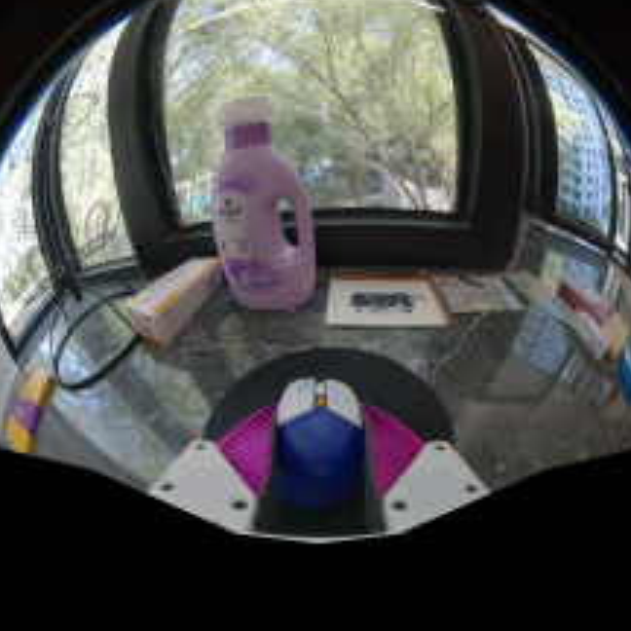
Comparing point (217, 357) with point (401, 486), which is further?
point (217, 357)

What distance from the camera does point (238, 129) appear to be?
0.685 feet

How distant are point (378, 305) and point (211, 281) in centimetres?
25.4

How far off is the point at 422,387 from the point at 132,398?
12.46 inches

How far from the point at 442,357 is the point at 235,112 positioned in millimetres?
349

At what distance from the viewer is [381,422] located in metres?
0.126

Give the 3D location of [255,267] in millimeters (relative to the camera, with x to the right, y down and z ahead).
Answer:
(-72, -58, 299)

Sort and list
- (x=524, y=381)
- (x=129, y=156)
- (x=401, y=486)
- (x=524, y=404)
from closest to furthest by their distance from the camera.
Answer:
(x=401, y=486) → (x=524, y=404) → (x=524, y=381) → (x=129, y=156)

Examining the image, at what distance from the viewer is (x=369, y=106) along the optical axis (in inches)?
11.67

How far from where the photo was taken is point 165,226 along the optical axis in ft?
1.322

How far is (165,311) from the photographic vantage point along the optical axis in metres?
0.286

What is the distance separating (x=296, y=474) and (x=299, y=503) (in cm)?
3.4

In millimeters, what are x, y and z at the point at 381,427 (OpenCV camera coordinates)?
(34, 58, 120)

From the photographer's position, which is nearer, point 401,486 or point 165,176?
point 401,486

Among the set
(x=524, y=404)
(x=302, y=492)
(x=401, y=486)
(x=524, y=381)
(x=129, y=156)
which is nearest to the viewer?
(x=401, y=486)

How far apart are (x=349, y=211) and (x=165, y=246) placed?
34.6cm

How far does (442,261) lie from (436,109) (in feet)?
0.904

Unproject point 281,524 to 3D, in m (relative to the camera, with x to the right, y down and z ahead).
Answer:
(-0.025, 0.151, 0.136)

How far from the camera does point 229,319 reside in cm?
33.5

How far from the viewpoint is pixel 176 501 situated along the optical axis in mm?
55

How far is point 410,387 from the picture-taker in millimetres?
226

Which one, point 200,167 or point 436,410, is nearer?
point 436,410

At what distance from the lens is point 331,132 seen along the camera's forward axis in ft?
1.095
